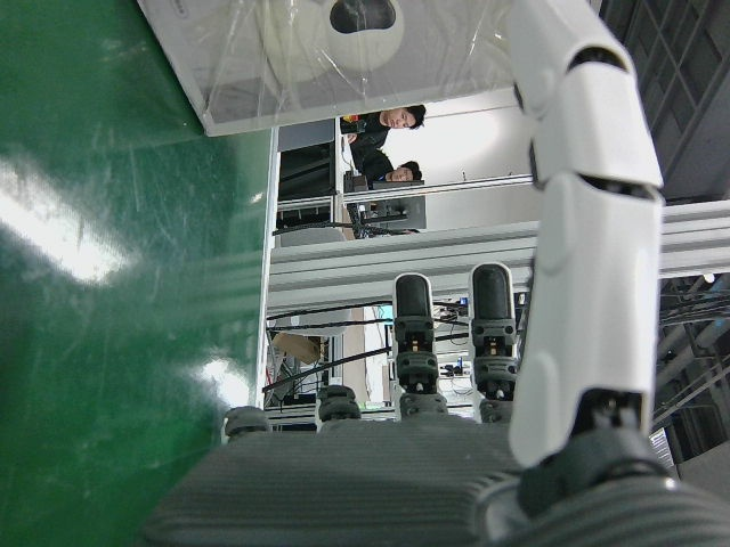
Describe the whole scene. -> A robot hand with white and dark grey fingers reaches out beside a glossy green surface, where a white object with a clear plastic covering sits. The view is turned on its side, and behind a metal frame two dark-haired people are visible in a workspace with cables and equipment.
which is deeper the point at [81, 307] or the box at [343, 47] -> box at [343, 47]
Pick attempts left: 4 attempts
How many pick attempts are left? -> There are 4 attempts left.
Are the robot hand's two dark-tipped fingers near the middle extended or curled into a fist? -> Extended
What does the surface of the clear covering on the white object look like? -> Shiny and wrinkled
